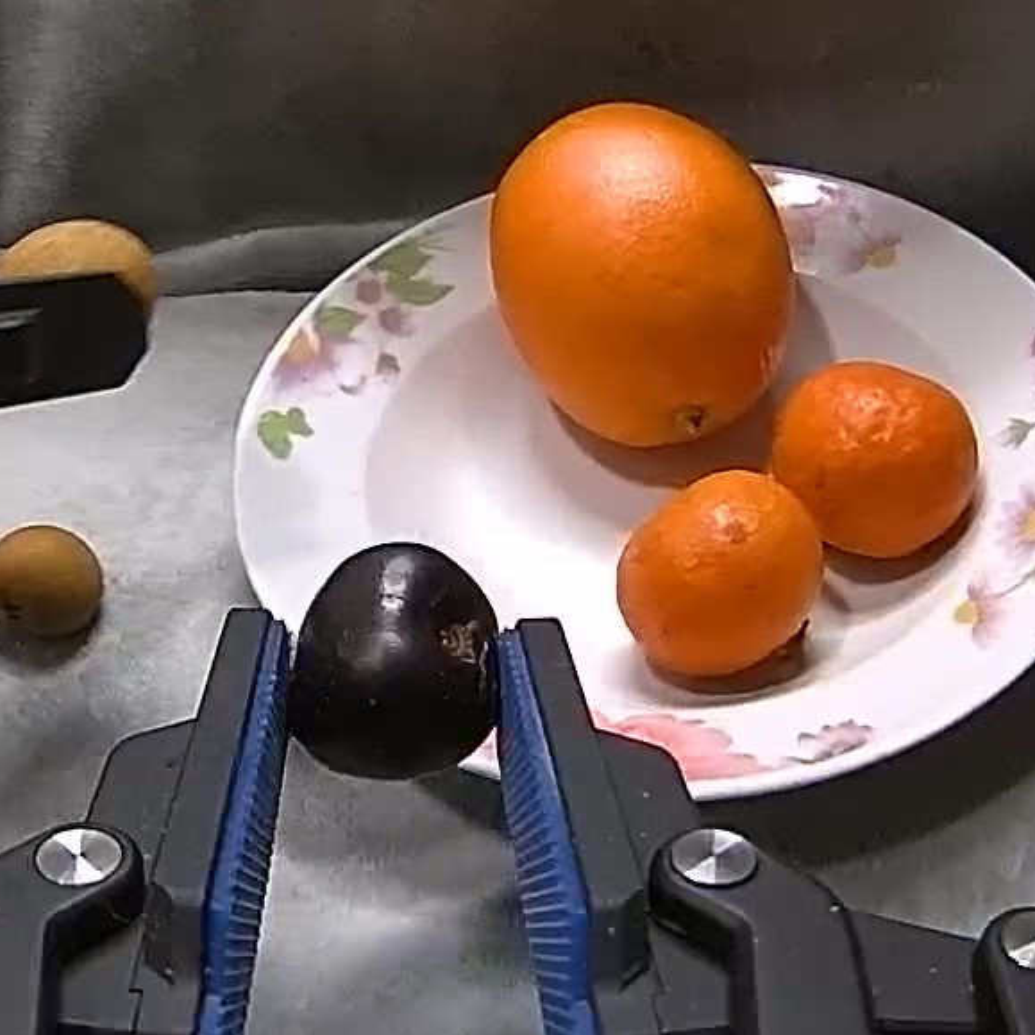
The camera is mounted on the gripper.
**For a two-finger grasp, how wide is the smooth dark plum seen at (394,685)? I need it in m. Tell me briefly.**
Something like 0.022 metres.

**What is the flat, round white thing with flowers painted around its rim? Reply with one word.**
Plate

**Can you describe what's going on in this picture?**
A gripper with blue-lined jaws is holding a dark, shiny round fruit near the edge of a white plate with a floral rim. On the plate are a big orange fruit and two smaller orange ones. Two brownish-yellow round items sit off to the left on a grey surface, one of them partly hidden.

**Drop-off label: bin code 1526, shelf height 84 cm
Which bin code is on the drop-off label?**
Bin code 1526

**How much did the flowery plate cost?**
The photo can't show that.

